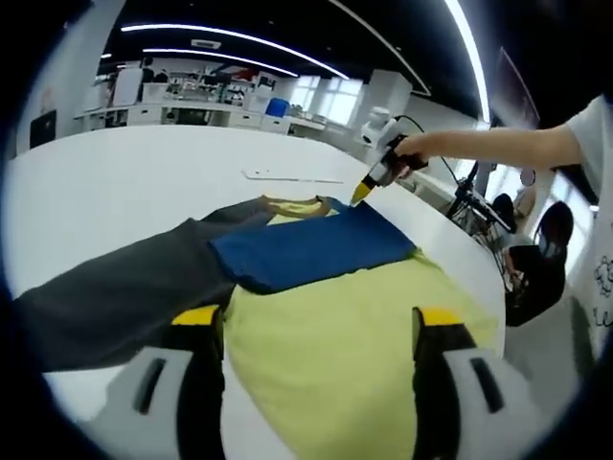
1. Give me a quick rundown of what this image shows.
A fisheye view over a white table with several pieces of clothing laid on it, a person at the right reaching in with a handheld tool, and an office or lab space behind.
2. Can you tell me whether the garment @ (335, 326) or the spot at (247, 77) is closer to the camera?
the garment @ (335, 326)
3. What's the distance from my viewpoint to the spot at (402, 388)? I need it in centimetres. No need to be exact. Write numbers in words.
thirteen centimetres
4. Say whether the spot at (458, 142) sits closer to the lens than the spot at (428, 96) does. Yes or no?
yes
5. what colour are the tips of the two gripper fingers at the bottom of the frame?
The fingertips are yellow.
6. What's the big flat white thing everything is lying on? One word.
Table
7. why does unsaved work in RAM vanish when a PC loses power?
RAM is volatile, so it needs constant power to hold its data.
